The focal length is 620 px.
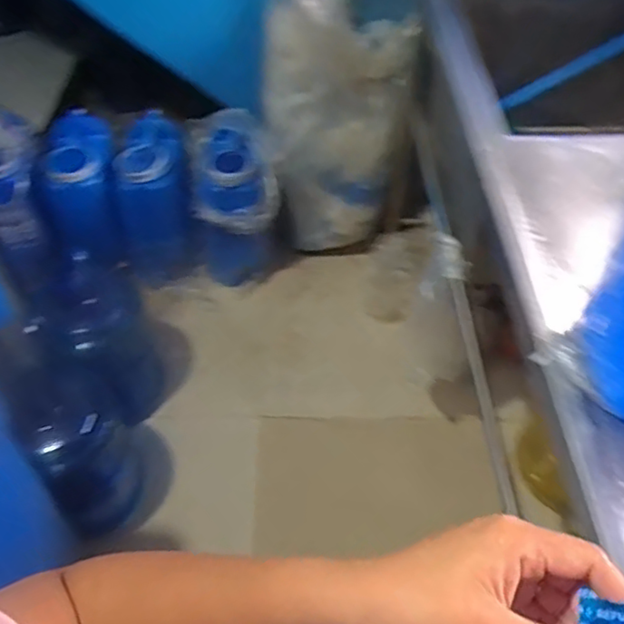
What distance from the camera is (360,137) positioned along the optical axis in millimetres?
1572

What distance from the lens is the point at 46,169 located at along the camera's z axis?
1.574 metres

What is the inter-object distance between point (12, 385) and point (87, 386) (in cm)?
14.9

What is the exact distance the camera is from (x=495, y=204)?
2.714 feet

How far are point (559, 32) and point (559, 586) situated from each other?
4.391 feet

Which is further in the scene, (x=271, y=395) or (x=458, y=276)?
(x=271, y=395)

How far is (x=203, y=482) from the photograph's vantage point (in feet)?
5.237

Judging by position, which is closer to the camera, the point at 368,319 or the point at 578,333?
the point at 578,333

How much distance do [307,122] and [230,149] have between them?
0.203 m

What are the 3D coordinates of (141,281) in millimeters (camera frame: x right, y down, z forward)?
(-469, -84, 1718)

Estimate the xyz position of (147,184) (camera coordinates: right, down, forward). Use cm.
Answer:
(-41.0, -31.8, 155.1)

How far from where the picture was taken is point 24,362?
1.324 m

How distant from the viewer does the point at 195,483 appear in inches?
62.53

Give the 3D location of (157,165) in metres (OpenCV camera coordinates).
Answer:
(-0.378, -0.358, 1.521)

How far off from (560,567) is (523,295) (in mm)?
487

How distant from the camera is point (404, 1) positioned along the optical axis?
150.6 cm

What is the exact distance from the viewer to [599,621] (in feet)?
0.888

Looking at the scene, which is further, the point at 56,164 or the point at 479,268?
the point at 56,164

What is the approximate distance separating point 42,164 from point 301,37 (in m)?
0.742

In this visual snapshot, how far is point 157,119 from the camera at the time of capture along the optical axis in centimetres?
163.7

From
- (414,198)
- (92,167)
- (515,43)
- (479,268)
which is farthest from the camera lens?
(414,198)

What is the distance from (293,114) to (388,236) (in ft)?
1.532

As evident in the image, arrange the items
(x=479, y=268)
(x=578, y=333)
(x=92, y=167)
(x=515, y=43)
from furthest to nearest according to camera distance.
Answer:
(x=92, y=167) > (x=515, y=43) > (x=479, y=268) > (x=578, y=333)
